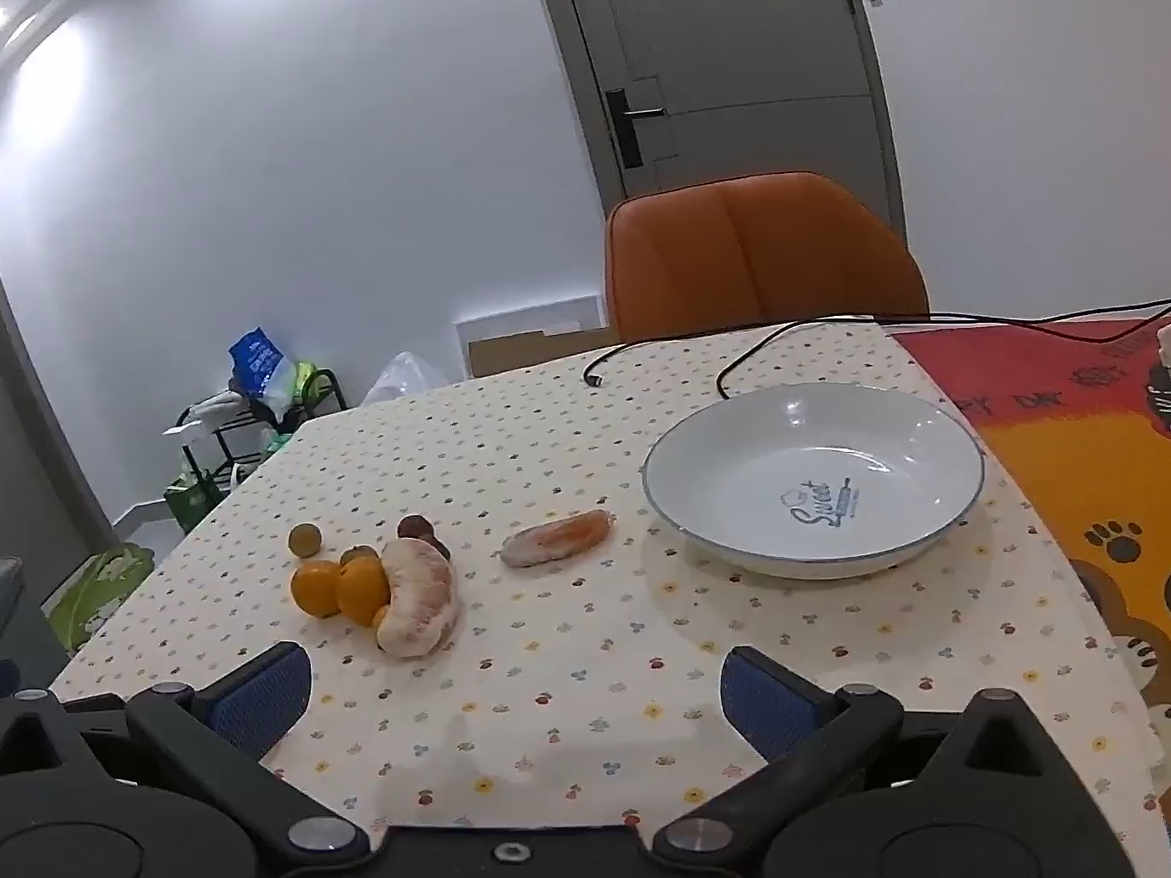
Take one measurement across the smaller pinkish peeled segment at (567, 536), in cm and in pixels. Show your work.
Actual span ≈ 7.3 cm
Opposite edges: (500, 556), (613, 524)
Apparent span = sqrt((613 - 500)^2 + (556 - 524)^2) = 117 px
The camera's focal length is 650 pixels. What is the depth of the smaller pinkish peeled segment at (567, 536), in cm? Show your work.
Depth = focal length * actual span / apparent span = 650 * 7.3 / 117 = 40.6 cm
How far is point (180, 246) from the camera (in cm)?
198.3
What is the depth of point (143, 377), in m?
2.307
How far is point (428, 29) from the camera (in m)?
1.500
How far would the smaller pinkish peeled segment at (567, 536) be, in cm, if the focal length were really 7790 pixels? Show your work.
Depth = focal length * actual span / apparent span = 7790 * 7.3 / 117 = 486.0 cm
